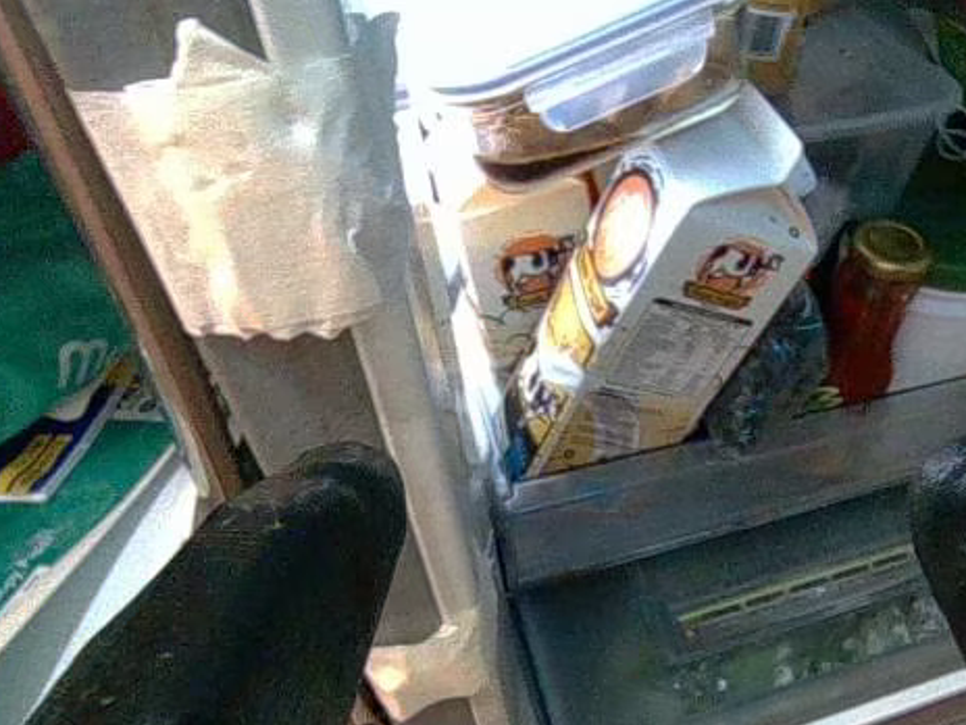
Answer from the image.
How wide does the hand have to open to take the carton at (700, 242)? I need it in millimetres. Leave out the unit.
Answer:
87
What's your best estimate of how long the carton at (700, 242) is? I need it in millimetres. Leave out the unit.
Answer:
195
